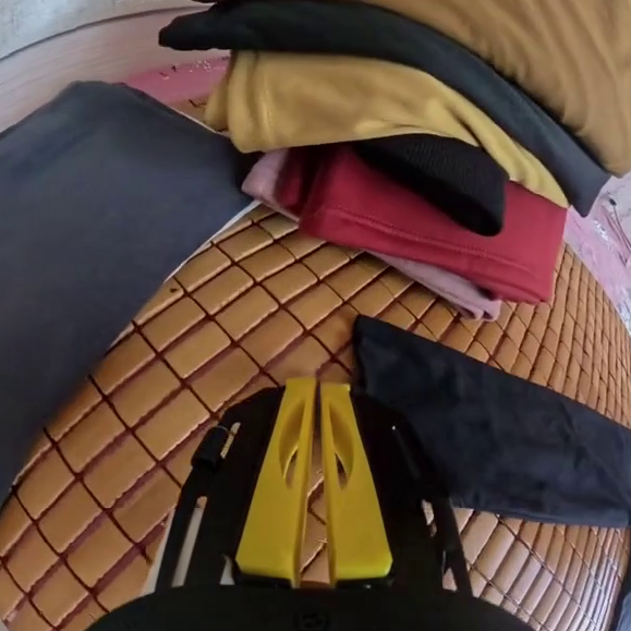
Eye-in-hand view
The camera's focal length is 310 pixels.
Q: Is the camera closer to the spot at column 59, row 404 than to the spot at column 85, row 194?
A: yep
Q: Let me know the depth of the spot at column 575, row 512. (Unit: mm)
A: 207 millimetres or so.
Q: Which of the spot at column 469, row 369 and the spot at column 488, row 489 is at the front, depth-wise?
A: That's the spot at column 488, row 489.
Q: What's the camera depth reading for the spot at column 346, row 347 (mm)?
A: It's about 242 millimetres away.
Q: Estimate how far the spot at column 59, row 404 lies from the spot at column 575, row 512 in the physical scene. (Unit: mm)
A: I'd say 476 millimetres.
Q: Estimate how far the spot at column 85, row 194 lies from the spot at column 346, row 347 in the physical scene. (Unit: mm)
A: Estimated: 234 millimetres.
